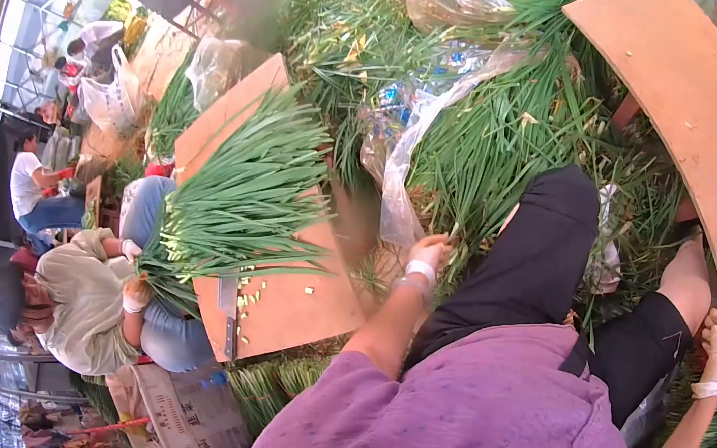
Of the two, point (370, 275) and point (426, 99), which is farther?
point (370, 275)

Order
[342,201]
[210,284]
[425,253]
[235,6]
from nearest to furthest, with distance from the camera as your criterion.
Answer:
[425,253]
[210,284]
[342,201]
[235,6]

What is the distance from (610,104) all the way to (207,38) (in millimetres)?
1352

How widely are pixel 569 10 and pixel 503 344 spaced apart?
23.64 inches

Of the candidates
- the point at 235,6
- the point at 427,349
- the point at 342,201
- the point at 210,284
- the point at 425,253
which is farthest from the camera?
the point at 235,6

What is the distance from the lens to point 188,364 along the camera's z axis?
0.714 metres

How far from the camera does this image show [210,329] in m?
0.666

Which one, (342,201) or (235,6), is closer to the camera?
(342,201)

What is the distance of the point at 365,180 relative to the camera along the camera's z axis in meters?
0.914

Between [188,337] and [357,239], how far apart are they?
585 mm

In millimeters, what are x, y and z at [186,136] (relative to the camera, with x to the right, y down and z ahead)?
(-501, -236, 776)

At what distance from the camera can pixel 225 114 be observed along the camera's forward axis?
2.340ft

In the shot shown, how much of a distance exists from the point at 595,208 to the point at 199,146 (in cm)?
88.2

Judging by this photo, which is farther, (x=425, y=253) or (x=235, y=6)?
(x=235, y=6)

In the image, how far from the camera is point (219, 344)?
0.649m

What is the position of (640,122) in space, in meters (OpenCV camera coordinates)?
(0.678, -0.233, 0.495)

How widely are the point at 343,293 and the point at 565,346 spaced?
360 mm

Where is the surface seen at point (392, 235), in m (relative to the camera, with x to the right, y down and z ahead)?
(0.079, 0.028, 0.732)

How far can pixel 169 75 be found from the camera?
1.731m

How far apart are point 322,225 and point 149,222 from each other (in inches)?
30.05

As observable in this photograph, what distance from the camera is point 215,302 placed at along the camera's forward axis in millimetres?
649

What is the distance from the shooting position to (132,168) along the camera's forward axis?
1605mm

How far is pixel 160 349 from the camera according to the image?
669mm
